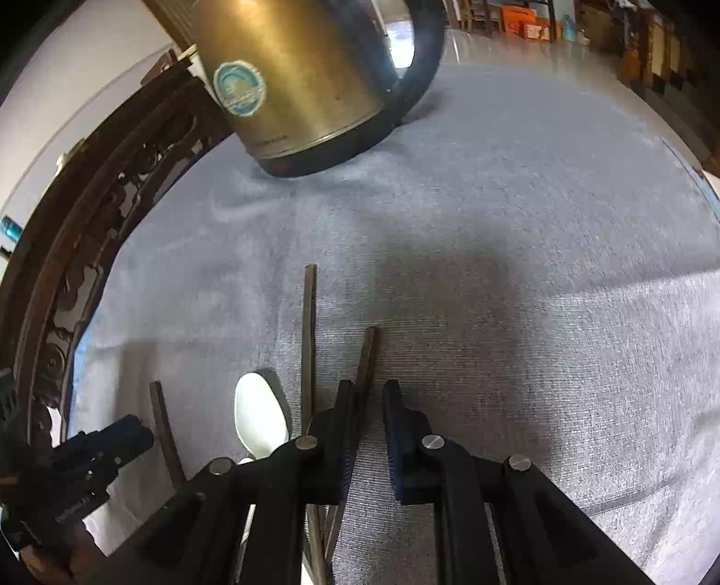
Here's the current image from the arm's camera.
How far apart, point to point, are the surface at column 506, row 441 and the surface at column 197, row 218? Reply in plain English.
It's about 33.2 cm.

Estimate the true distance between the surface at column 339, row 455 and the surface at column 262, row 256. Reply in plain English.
~15.7 cm

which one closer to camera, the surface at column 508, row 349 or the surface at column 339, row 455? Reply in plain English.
The surface at column 339, row 455 is closer to the camera.

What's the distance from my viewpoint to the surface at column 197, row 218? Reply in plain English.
26.8 cm.

